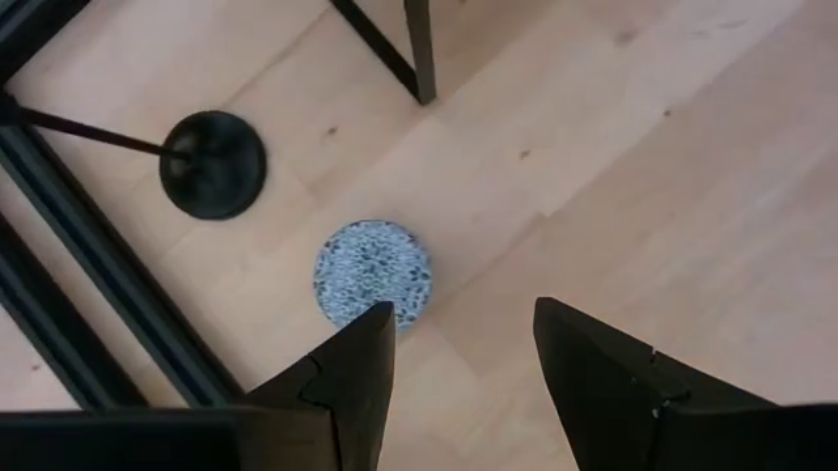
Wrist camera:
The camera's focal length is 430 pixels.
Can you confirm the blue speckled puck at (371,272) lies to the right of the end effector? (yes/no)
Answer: no
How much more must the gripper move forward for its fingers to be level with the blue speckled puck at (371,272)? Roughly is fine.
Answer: ~11 cm
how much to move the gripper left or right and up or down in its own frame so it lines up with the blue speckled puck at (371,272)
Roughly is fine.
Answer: left by 4 cm, down by 4 cm
